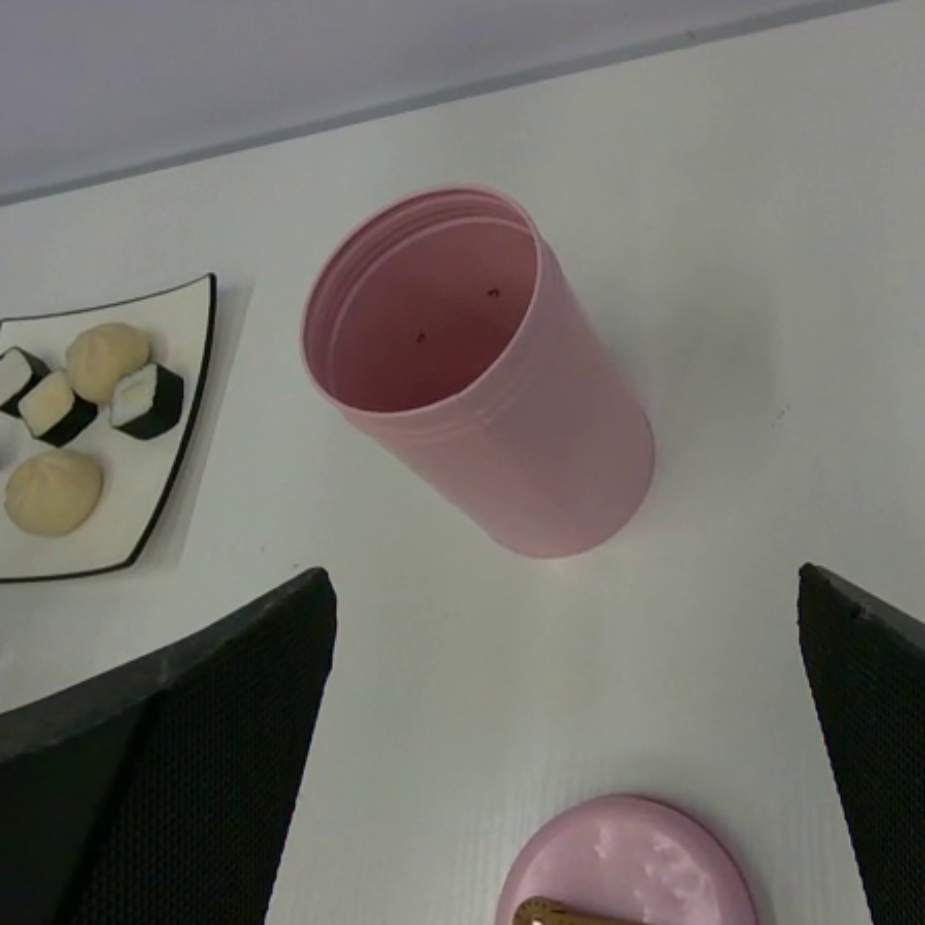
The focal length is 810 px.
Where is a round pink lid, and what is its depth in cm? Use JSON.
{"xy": [632, 859], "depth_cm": 31.8}
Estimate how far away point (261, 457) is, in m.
0.507
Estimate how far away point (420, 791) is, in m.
0.384
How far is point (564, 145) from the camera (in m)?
0.533
